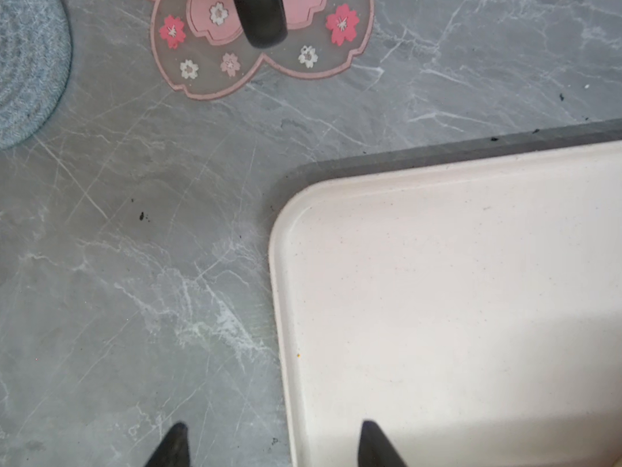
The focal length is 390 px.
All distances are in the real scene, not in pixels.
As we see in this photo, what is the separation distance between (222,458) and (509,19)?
267mm

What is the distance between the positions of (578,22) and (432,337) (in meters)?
0.162

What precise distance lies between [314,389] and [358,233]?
83 millimetres

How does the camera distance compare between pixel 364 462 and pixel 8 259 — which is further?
pixel 8 259

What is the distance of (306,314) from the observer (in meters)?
0.211

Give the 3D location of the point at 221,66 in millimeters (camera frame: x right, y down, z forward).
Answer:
(-49, -84, 203)

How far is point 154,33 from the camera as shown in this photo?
0.667 feet

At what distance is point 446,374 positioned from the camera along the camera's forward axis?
213 mm

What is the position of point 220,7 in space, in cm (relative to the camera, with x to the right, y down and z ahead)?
(-4.9, -11.3, 20.1)

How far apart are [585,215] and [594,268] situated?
0.025 metres

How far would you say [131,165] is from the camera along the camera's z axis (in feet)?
0.689

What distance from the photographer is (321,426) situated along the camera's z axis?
0.216 m

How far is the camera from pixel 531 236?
0.677 ft

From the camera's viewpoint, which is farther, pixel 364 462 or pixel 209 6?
pixel 209 6

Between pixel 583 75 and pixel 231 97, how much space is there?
0.177 meters

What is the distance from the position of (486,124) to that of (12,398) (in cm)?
30.8

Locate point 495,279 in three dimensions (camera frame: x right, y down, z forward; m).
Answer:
(0.093, 0.022, 0.208)

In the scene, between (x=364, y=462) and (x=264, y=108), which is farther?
(x=264, y=108)

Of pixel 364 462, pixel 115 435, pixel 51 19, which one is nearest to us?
pixel 364 462

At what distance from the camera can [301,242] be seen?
8.18 inches

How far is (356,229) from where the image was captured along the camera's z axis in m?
0.207

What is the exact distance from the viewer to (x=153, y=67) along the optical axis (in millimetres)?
206

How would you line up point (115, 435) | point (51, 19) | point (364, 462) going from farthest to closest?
point (115, 435) → point (51, 19) → point (364, 462)
